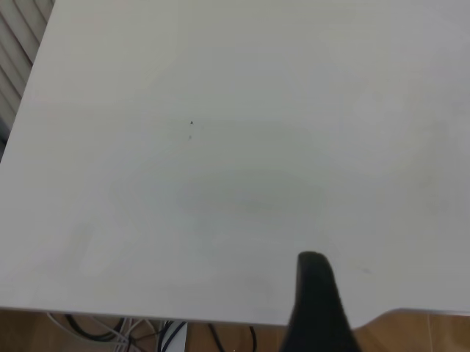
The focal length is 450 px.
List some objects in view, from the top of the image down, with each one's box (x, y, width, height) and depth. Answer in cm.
- white radiator: [0, 0, 55, 141], 68.4 cm
- black cable: [65, 314, 59, 28], 129.4 cm

